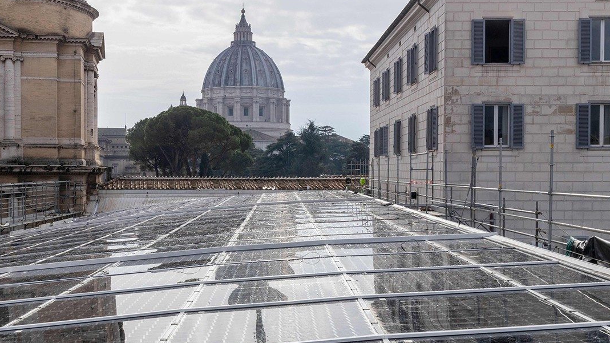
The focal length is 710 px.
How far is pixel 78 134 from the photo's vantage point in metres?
37.4

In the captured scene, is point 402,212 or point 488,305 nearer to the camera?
point 488,305

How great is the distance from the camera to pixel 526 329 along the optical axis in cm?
538

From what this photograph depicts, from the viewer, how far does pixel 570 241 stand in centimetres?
1330

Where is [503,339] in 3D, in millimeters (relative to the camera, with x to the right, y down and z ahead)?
(1415, 1200, 5155)

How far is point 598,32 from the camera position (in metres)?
20.9

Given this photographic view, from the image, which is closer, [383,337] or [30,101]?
[383,337]

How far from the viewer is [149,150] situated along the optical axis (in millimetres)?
70260

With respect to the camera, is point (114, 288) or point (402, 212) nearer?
point (114, 288)

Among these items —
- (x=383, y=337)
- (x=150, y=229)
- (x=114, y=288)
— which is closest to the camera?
(x=383, y=337)

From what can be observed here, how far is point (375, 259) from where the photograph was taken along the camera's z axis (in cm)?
889

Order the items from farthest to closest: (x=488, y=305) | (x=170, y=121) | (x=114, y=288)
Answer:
1. (x=170, y=121)
2. (x=114, y=288)
3. (x=488, y=305)

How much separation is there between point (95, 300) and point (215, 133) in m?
63.5

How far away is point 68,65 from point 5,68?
126 inches

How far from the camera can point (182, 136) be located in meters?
68.9

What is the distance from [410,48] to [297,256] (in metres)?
17.6

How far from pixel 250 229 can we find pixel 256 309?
7.38m

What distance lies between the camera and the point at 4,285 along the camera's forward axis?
8.37m

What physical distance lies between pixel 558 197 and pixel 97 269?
15242 millimetres

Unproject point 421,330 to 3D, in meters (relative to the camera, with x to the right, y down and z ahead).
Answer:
(0.86, 1.18, 5.34)

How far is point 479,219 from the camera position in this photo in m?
21.3

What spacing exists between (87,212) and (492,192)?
70.4 ft

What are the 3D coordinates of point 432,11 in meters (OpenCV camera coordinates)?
(3.94, -4.97, 22.08)
